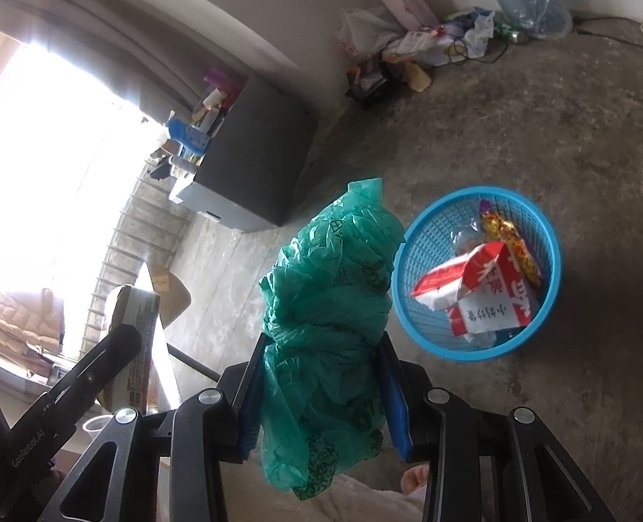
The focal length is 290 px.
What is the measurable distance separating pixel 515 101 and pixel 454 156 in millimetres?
268

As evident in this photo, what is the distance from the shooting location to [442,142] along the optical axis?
28.74 inches

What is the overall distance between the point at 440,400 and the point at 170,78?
150.9 centimetres

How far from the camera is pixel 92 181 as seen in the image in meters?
1.685

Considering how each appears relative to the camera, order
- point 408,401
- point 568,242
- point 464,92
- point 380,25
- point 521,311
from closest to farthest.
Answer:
point 408,401 → point 521,311 → point 568,242 → point 464,92 → point 380,25

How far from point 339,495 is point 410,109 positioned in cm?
104.5

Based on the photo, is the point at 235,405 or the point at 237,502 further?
the point at 237,502

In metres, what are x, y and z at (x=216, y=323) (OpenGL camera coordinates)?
(-0.483, -0.282, -1.255)

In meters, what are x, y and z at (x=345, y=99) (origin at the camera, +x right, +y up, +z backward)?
(0.103, 0.719, -1.152)

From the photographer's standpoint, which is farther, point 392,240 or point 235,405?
point 392,240

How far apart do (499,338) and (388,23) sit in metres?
1.266

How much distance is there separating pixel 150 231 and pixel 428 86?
2.205 m

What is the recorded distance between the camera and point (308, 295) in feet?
0.321

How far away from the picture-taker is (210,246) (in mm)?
1662

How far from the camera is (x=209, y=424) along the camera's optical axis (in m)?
0.069

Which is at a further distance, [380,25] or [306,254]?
[380,25]

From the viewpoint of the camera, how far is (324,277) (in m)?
0.098

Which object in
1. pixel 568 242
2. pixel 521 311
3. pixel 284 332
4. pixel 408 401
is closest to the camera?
pixel 408 401

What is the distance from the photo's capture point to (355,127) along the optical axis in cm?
106.0

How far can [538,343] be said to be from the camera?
404 mm

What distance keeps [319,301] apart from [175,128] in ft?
3.392

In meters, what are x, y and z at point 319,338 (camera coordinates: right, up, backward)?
(-0.001, -0.025, -0.094)

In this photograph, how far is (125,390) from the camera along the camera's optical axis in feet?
0.378
